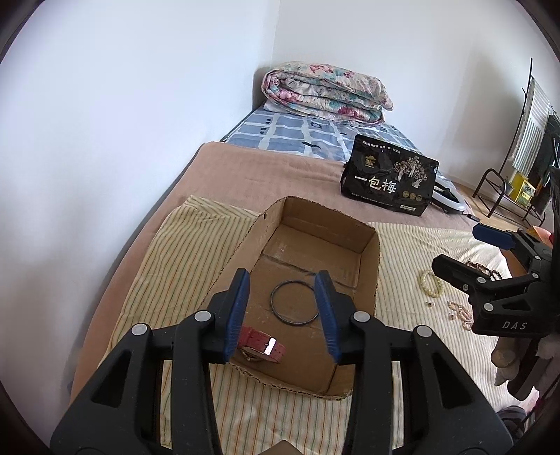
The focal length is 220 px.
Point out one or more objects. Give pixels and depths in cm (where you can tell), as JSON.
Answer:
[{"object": "red watch", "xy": [260, 348], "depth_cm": 17.4}, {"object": "cardboard box", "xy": [369, 280], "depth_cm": 27.1}, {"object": "dark bangle", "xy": [293, 303]}]

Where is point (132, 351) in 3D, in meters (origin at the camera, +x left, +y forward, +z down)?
(0.052, 0.052, 0.046)

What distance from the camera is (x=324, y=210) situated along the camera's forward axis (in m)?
0.341

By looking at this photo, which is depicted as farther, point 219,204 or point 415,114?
point 415,114

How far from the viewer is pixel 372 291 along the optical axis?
0.244m

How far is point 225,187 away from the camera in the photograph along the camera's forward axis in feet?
1.503

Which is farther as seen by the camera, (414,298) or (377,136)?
(377,136)

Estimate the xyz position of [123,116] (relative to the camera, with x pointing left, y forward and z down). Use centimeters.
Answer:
(24.6, 24.1, -16.3)

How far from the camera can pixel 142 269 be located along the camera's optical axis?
0.273m

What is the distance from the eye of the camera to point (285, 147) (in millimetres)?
701

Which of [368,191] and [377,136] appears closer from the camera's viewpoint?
[368,191]

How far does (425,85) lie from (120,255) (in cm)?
204.9

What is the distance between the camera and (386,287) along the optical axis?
31.1 centimetres

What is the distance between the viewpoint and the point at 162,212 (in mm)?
369

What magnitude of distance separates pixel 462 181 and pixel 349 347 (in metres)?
2.516

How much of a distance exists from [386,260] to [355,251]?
69mm

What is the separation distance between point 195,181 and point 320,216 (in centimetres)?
29.4

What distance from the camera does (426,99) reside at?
126.4cm
